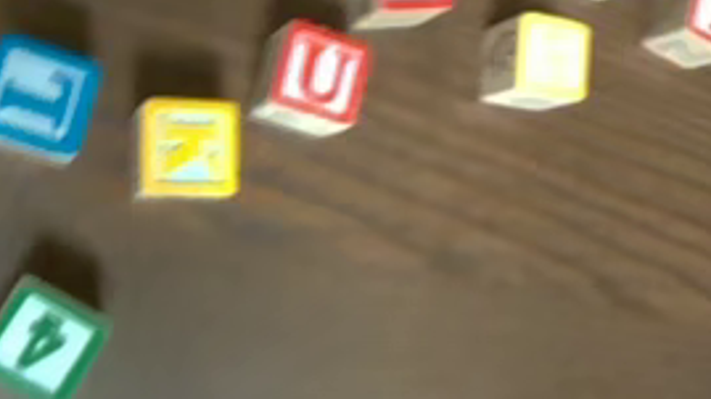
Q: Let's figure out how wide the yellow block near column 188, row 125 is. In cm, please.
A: 3.1 centimeters.
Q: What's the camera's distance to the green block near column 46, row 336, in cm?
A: 26.0 centimeters.
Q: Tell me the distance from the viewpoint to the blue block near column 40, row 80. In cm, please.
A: 25.8 centimeters.
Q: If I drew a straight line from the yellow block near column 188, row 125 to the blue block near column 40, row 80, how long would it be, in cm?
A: 4.6 centimeters.
